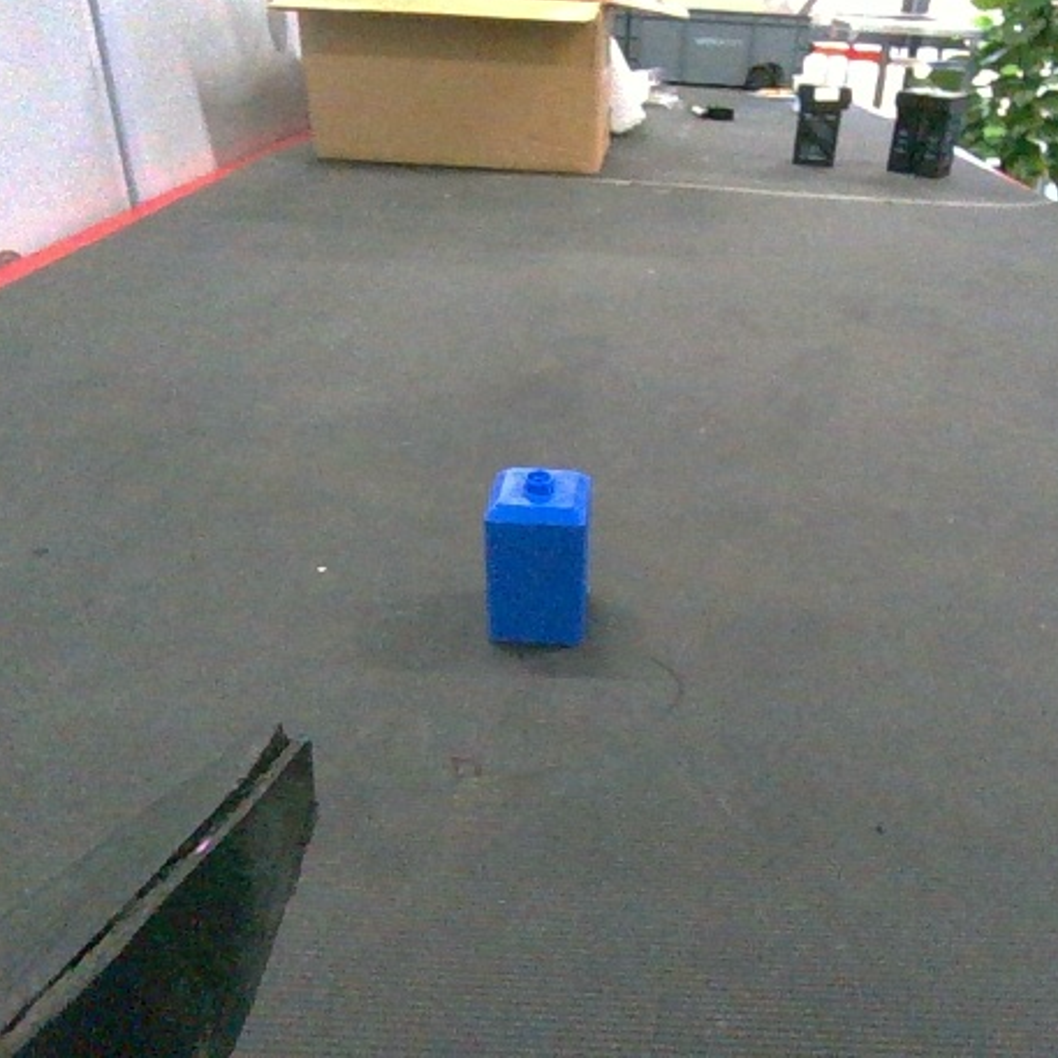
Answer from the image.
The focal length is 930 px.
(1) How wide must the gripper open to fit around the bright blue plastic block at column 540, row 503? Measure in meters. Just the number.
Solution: 0.044
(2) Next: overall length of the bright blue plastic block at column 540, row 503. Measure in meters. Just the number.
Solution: 0.080
